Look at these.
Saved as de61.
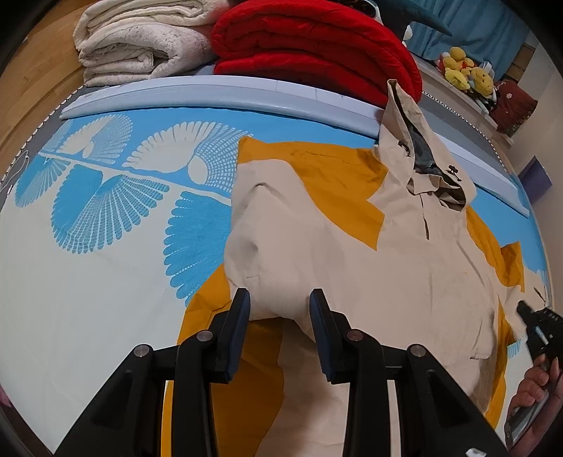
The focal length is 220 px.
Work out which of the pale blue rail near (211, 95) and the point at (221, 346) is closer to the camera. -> The point at (221, 346).
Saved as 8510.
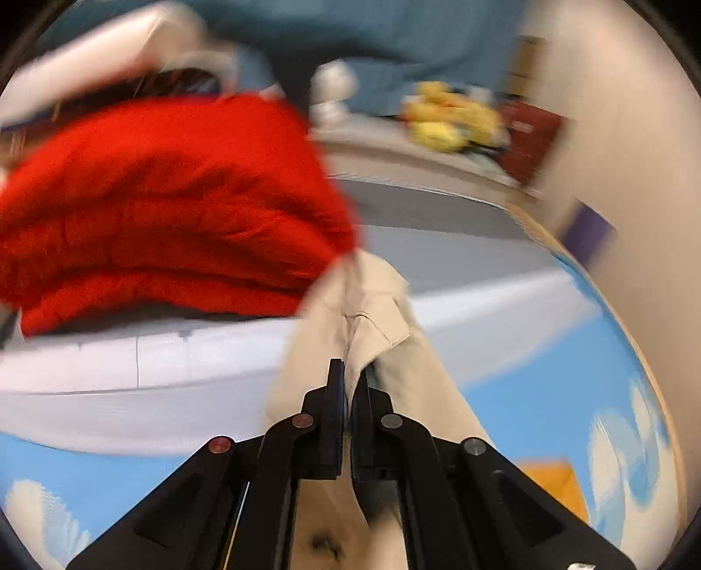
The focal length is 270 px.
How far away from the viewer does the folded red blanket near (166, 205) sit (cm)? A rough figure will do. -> The camera is 19cm from the folded red blanket near (166, 205).
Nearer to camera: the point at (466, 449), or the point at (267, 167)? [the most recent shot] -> I'd say the point at (466, 449).
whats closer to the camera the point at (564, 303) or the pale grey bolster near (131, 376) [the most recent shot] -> The pale grey bolster near (131, 376) is the nearer one.
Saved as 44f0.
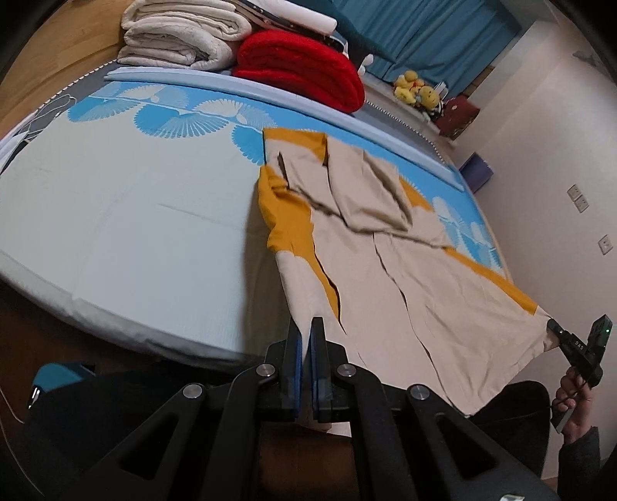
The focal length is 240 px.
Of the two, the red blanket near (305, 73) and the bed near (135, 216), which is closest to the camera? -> Pretty sure it's the bed.
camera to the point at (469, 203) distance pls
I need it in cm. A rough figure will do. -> It's about 109cm away.
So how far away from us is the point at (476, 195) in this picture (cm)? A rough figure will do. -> Depth: 140cm.
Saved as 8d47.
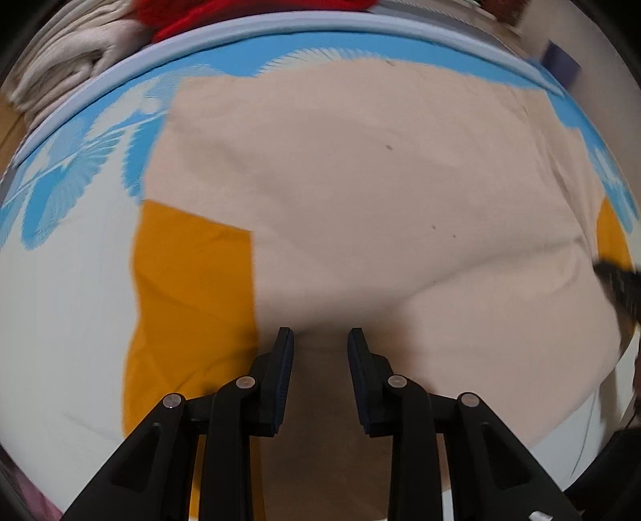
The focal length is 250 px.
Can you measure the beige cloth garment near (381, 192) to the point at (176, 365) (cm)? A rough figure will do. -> That's roughly 17cm.
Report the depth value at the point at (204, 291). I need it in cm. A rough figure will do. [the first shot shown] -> Maybe 21cm.
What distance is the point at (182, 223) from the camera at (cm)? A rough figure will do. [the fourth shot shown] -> Roughly 15cm.
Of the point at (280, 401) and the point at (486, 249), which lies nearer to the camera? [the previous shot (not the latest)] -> The point at (280, 401) is nearer.
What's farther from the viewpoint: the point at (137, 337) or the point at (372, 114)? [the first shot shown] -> The point at (372, 114) is deeper.
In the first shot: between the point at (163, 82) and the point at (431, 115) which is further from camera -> The point at (431, 115) is further.
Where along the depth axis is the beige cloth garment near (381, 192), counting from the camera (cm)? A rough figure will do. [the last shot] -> Roughly 16cm from the viewpoint.
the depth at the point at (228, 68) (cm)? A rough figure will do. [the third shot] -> 71cm or so.
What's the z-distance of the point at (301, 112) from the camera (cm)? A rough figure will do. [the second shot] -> That's 39cm.
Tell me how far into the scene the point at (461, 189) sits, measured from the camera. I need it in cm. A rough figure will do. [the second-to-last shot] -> 113cm, roughly.
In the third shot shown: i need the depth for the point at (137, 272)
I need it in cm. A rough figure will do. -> About 28cm.
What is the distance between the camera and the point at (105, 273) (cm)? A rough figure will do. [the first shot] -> It's 21cm away.
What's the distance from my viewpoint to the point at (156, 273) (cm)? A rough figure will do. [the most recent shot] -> It's about 14cm away.
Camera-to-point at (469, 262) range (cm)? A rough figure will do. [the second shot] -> Around 57cm.
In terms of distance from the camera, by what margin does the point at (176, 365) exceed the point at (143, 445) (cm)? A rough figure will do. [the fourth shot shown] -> That's about 8cm.
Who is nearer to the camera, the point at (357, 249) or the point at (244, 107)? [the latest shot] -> The point at (357, 249) is nearer.
